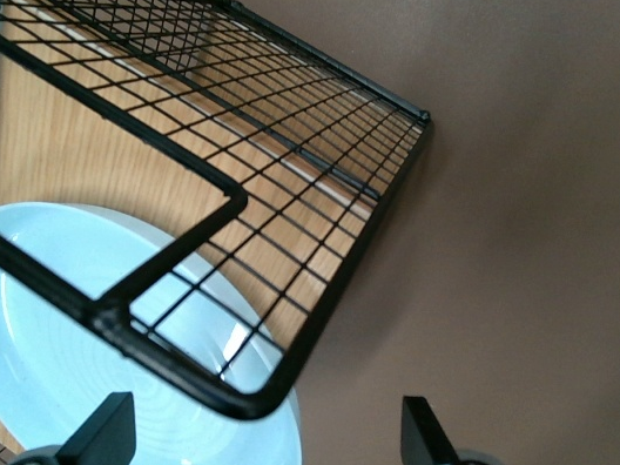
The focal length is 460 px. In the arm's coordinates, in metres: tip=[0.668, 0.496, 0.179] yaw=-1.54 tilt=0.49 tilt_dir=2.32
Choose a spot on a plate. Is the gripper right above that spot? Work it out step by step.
Plate: pixel (203, 464)
Where the gripper would land: (278, 396)
Error right in the picture: about -0.049 m
Error up in the picture: about -0.074 m
Picture right, in the arm's axes = (cos(yaw), sin(yaw)) = (cos(-1.54), sin(-1.54)) = (0.031, -1.000)
Picture up, in the arm's axes = (-sin(yaw), cos(yaw)) = (1.000, 0.031)
Move = error right * picture right + error up * picture up = -0.049 * (0.031, -1.000) + (-0.074) * (1.000, 0.031) = (-0.076, 0.047) m
New position = tip + move = (0.668, 0.496) + (-0.076, 0.047) = (0.592, 0.543) m
Length of the move = sqrt((-0.076)^2 + 0.047^2) = 0.089 m
Lined up (within 0.02 m)? 0.089 >= 0.02, so no
